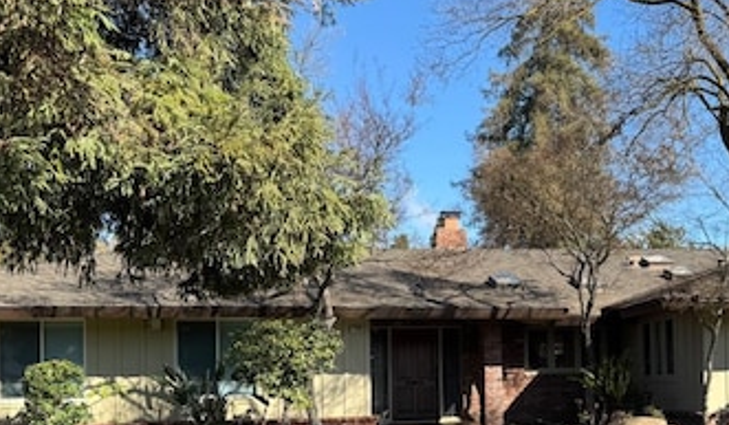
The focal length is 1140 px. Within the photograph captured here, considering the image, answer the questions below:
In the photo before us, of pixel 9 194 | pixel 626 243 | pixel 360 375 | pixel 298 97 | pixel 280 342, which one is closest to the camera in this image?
pixel 9 194

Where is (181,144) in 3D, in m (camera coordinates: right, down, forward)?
(-0.90, -0.34, 5.77)

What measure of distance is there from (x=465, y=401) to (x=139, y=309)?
303 inches

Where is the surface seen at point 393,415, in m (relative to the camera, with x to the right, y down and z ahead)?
(0.61, 4.31, 24.26)

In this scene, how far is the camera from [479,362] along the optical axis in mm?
23662

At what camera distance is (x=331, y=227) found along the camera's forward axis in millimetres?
7107

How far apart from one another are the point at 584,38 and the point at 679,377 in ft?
90.9

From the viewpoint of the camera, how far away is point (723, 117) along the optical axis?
18743mm

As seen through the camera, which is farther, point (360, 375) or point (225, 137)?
point (360, 375)

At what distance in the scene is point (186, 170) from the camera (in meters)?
5.84

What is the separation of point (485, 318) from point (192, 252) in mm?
16042

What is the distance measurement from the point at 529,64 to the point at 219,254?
136 ft

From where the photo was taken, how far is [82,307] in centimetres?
1987

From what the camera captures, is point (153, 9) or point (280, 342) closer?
point (153, 9)

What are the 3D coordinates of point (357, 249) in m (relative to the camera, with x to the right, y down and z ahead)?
(-0.04, 0.27, 8.25)

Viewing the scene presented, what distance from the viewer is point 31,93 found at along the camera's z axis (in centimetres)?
511

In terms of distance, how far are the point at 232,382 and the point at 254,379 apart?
212cm

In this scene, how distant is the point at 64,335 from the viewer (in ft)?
68.0

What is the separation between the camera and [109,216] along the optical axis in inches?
282

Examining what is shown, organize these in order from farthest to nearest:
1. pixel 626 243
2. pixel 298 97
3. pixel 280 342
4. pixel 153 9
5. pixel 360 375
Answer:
pixel 626 243 > pixel 360 375 > pixel 280 342 > pixel 298 97 > pixel 153 9

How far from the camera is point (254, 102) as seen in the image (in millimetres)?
7729

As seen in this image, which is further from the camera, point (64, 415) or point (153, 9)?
point (64, 415)

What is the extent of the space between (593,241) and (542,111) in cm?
2535
